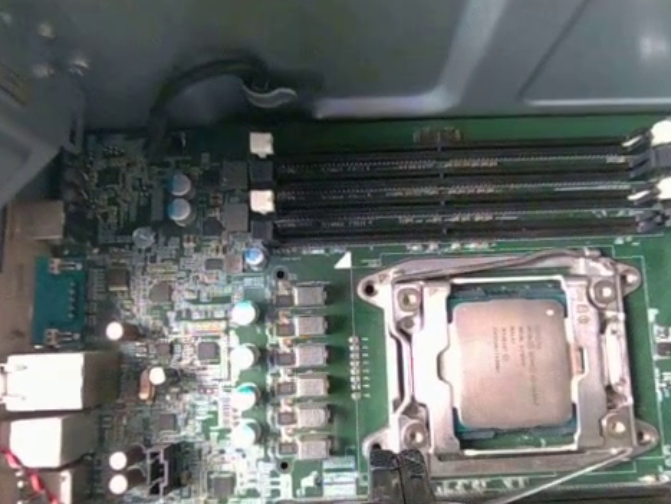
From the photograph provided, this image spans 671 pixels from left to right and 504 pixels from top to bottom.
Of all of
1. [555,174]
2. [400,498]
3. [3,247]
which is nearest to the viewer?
[400,498]

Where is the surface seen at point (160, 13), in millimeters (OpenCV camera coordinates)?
(-45, -62, 148)

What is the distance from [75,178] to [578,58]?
17.9cm

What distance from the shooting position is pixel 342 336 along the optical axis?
203 mm

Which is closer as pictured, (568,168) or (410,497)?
(410,497)

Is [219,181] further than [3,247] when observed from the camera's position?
Yes

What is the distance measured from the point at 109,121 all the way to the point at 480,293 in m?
0.148

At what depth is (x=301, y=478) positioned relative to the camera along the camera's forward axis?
0.197 metres

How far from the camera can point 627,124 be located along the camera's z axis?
0.691ft

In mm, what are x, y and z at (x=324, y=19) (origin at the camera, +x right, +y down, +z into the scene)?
(-3, -64, 155)

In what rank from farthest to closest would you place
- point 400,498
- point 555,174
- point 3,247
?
point 555,174
point 3,247
point 400,498

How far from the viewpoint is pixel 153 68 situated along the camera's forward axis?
0.574 ft

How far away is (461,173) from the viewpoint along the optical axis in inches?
8.18

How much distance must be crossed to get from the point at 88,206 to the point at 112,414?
0.076m

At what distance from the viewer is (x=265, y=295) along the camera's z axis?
206mm

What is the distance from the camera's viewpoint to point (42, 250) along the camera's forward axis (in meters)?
0.200

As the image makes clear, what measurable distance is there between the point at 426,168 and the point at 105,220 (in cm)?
12.0

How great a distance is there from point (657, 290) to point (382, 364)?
104 millimetres

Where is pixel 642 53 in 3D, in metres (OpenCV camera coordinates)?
(0.095, -0.062, 0.171)

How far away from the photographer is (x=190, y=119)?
0.211 meters

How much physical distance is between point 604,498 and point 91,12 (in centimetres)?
21.5

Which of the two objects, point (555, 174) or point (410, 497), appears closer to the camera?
point (410, 497)

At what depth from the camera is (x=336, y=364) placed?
20.2 centimetres
